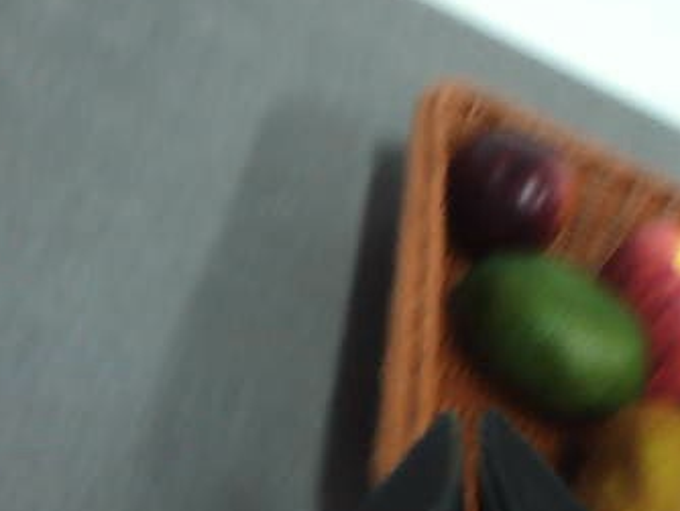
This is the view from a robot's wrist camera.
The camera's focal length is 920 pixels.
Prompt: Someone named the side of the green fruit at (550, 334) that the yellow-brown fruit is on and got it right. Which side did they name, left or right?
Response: right

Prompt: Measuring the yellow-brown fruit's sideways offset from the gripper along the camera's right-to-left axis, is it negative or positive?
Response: negative

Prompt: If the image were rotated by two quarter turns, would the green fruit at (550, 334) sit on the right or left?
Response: left

